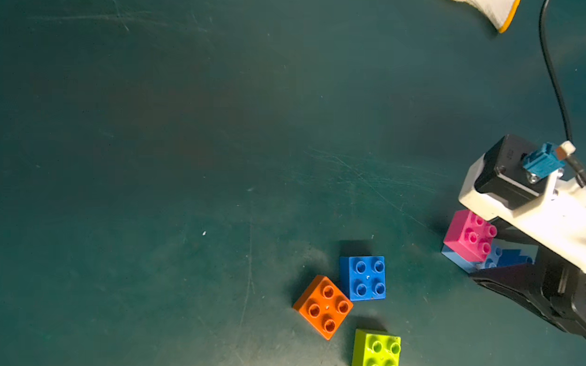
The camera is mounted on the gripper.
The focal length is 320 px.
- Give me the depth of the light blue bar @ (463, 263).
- about 26.6 cm
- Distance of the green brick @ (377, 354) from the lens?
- about 22.9 cm
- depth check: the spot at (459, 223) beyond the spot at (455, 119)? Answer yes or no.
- no
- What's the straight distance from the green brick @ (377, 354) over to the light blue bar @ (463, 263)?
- about 11.1 cm
